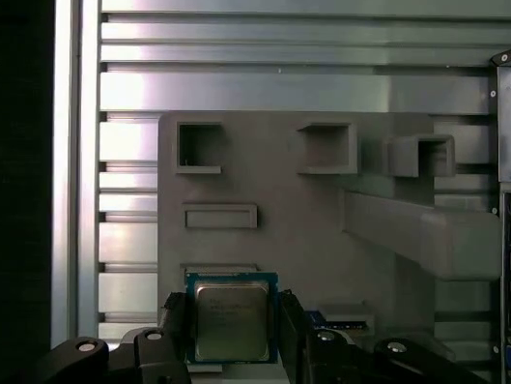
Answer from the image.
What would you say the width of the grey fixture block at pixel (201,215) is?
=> 1.9 cm.
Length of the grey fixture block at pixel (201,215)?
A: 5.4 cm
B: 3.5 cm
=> A
